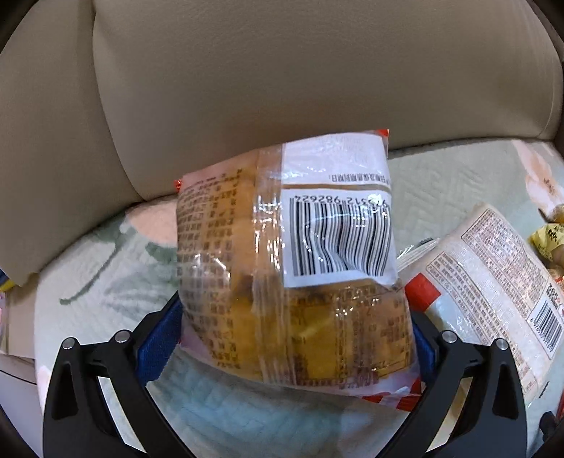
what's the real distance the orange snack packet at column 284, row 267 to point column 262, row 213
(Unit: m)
0.019
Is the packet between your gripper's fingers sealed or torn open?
It looks sealed.
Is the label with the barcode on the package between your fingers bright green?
No, the label with the barcode on that package is white.
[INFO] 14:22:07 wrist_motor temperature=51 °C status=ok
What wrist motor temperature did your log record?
51 °C
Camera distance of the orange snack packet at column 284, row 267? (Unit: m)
0.067
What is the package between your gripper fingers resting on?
a pale floral cloth
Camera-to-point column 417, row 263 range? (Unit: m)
0.099
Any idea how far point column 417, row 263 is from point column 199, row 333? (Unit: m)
0.106
